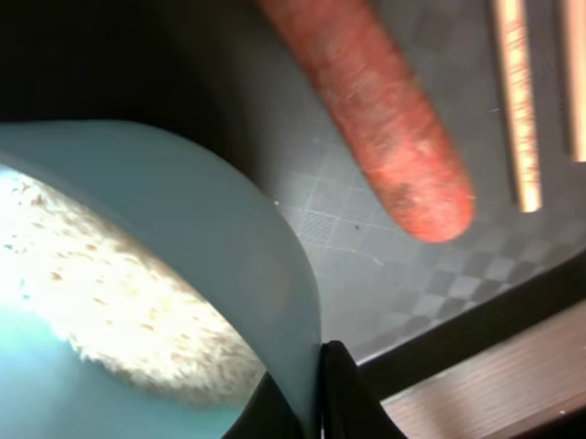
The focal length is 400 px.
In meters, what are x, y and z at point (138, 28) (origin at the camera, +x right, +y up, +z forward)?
(-0.042, 0.052, 0.110)

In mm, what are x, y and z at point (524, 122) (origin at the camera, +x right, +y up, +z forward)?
(80, 34, 133)

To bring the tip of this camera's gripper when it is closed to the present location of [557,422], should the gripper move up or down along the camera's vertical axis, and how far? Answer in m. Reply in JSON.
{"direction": "down", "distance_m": 0.093}

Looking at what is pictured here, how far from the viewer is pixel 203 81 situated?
11.9 centimetres

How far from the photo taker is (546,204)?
15.6cm

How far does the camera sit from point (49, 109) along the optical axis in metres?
0.116

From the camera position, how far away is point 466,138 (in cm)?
13.8

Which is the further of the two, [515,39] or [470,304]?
[470,304]

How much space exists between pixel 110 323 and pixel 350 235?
0.086 m

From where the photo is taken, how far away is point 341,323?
0.556ft

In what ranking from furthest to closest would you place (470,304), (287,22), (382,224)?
(470,304) > (382,224) > (287,22)

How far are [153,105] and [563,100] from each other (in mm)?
139

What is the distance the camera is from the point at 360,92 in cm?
10.3

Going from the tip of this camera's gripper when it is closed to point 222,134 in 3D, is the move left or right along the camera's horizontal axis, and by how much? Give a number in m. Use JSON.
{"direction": "left", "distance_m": 0.026}

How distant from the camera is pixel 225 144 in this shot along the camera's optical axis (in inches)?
5.04

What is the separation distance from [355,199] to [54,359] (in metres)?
0.109

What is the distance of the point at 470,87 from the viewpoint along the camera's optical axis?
0.425ft

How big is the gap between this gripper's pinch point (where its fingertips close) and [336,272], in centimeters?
6.5

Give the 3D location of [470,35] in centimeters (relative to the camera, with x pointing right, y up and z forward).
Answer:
(5.6, 5.8, 12.2)

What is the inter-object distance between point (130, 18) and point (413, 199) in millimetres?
93

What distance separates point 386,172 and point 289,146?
0.035m

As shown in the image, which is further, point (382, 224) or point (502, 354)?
point (502, 354)

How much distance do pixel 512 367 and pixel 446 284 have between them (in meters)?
0.081

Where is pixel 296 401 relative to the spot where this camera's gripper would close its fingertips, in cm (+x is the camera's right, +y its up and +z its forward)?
(-0.3, 0.3, -2.8)

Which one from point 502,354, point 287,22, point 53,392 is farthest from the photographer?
point 502,354

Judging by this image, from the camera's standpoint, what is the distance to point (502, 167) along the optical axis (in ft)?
0.476
